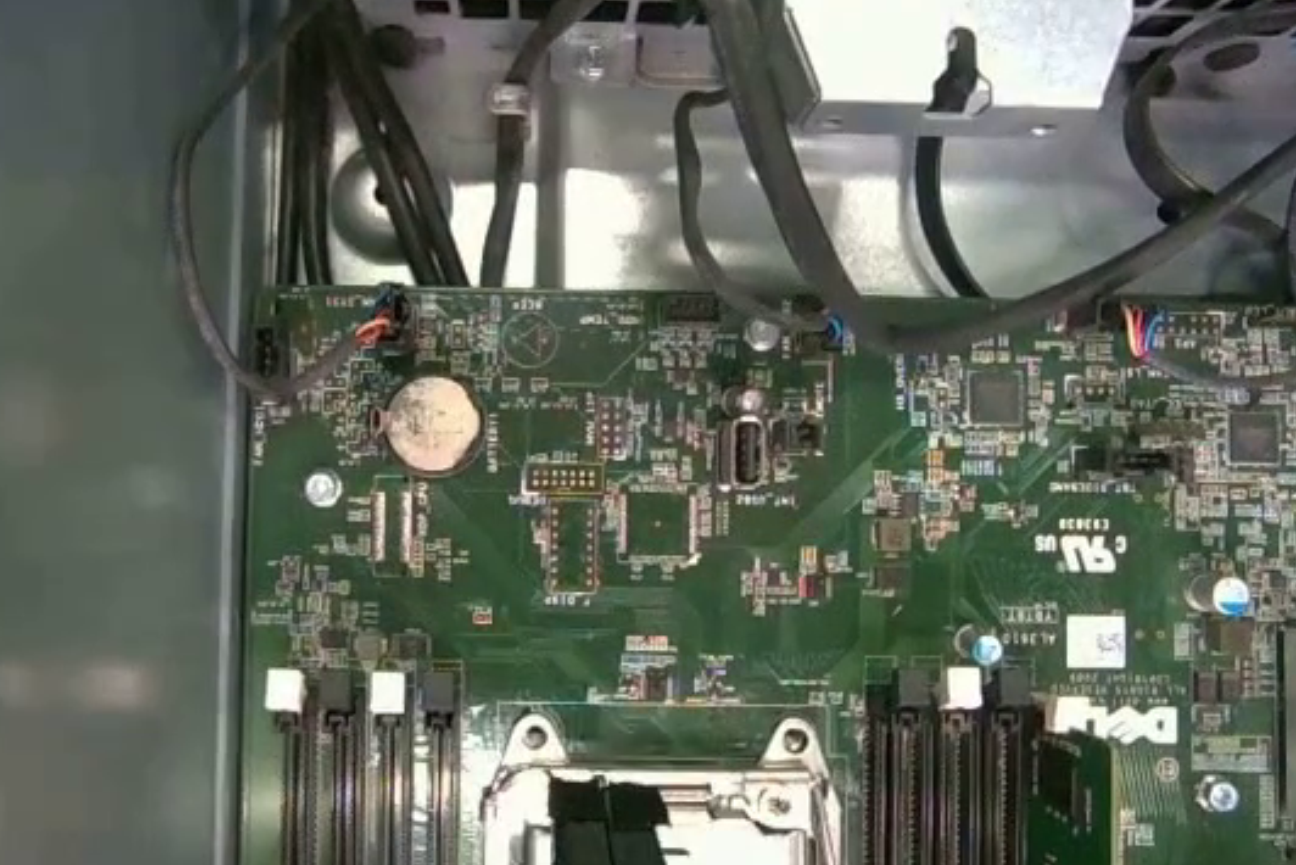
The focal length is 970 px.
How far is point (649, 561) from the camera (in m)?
0.212
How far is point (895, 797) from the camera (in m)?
0.207
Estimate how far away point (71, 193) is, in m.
0.137
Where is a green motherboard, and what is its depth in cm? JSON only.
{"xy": [926, 624], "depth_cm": 21.2}
